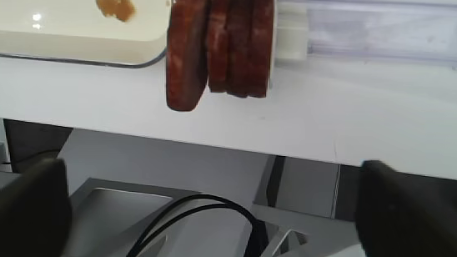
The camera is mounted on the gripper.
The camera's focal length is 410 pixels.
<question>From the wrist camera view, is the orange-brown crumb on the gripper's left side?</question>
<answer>yes</answer>
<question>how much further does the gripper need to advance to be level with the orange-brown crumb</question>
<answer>Approximately 0.160 meters.</answer>
